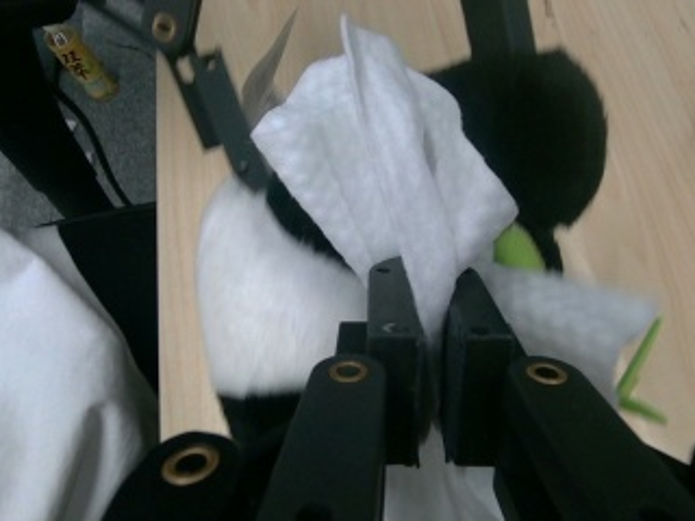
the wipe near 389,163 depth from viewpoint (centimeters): 9.5
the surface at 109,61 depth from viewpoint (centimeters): 122.4
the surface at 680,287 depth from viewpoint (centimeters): 23.1
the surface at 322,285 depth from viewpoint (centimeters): 12.5
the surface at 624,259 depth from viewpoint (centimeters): 23.9
